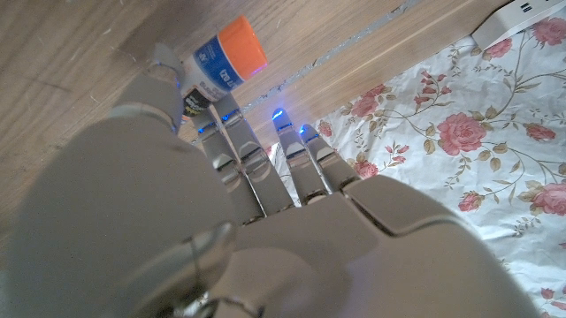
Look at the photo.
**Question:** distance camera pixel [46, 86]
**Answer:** ~148 millimeters

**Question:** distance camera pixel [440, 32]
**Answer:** ~361 millimeters

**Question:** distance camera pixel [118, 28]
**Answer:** ~134 millimeters

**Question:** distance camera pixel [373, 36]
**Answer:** ~279 millimeters

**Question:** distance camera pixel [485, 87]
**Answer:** ~418 millimeters

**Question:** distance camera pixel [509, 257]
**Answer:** ~373 millimeters

